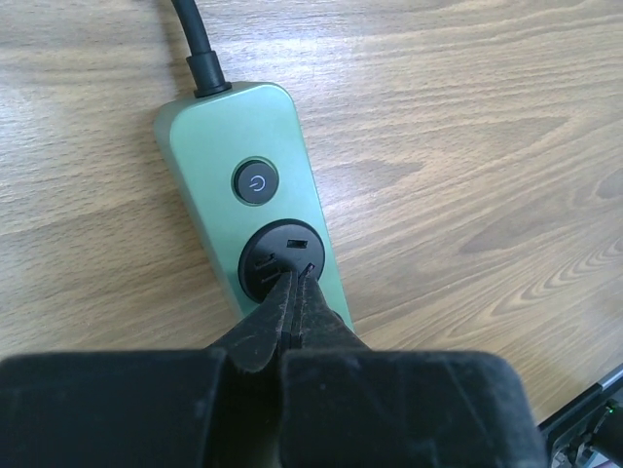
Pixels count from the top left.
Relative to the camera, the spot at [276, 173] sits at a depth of 5 in.
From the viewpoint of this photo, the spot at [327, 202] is 7 in away.
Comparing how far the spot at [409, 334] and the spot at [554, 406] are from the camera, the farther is the spot at [554, 406].
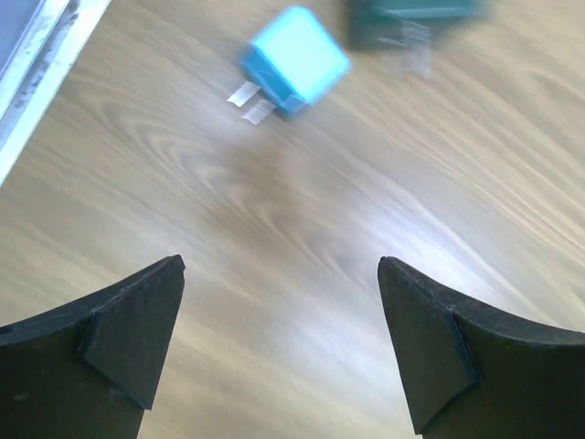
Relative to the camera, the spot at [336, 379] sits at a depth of 10 in.
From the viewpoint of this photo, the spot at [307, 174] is 9 in away.
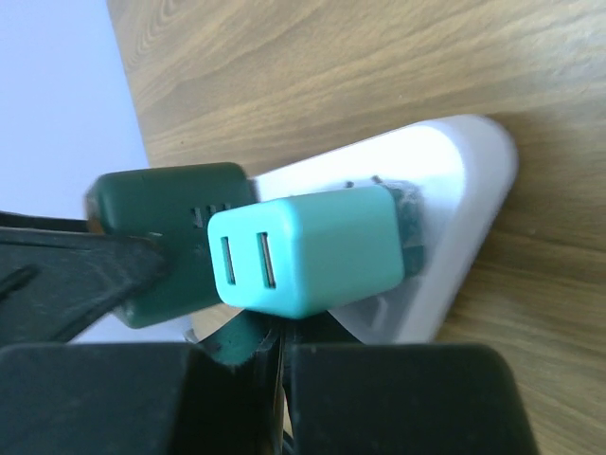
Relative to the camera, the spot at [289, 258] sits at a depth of 3 in.
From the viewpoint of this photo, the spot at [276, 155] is 8 in away.
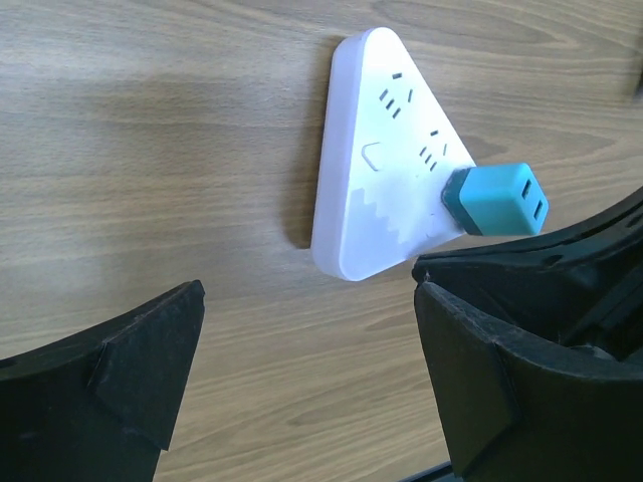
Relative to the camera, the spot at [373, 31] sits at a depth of 8 in.
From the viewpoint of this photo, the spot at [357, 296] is 11 in away.
